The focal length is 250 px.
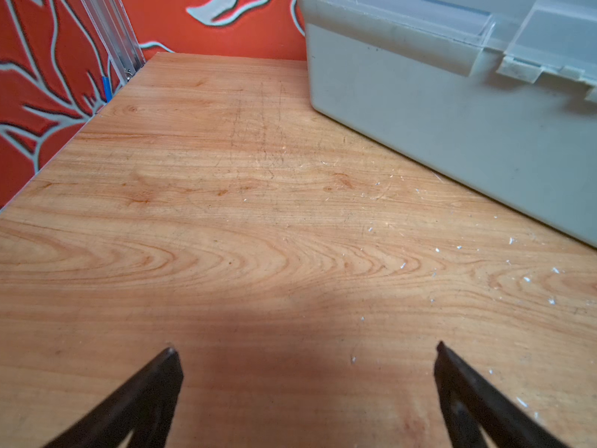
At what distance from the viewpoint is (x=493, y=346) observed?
0.518 feet

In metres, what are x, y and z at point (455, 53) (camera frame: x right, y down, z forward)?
(0.108, -0.110, 0.168)

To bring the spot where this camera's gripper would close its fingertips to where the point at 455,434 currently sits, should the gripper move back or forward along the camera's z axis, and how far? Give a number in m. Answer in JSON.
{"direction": "back", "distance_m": 0.017}

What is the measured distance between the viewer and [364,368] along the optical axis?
15.2cm

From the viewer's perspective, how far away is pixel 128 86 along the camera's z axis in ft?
1.164

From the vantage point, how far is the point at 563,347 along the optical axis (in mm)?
157

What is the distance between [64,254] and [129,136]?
14.4 centimetres

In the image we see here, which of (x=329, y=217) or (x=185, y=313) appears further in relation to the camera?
(x=329, y=217)

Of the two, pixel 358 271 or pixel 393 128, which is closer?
pixel 358 271

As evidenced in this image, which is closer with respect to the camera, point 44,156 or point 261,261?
point 261,261

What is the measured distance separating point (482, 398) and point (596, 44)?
6.89 inches

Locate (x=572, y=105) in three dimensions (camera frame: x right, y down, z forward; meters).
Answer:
(0.167, -0.068, 0.146)

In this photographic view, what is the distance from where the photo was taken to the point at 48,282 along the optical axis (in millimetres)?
184

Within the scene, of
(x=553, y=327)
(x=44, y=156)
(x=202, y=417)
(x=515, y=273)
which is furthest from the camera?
(x=44, y=156)

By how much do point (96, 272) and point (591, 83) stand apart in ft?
1.085

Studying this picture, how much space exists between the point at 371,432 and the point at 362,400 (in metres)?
0.013

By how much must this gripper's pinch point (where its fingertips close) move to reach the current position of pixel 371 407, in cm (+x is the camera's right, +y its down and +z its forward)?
(3.8, 4.7, 4.5)

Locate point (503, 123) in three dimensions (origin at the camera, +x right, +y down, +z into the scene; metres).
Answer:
(0.150, -0.069, 0.178)

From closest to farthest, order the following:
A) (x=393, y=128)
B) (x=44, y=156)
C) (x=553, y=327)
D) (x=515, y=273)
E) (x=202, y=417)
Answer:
1. (x=202, y=417)
2. (x=553, y=327)
3. (x=515, y=273)
4. (x=393, y=128)
5. (x=44, y=156)

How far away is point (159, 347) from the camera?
16.0 centimetres

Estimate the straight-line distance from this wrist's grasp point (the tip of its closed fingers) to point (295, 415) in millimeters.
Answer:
66

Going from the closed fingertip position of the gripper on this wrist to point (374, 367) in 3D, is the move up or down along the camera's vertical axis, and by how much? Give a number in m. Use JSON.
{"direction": "down", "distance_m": 0.033}

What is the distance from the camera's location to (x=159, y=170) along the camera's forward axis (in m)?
0.250

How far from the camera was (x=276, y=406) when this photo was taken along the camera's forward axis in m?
0.142

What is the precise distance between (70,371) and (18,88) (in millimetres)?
283

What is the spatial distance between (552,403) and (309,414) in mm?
137

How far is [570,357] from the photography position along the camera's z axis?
0.154 m
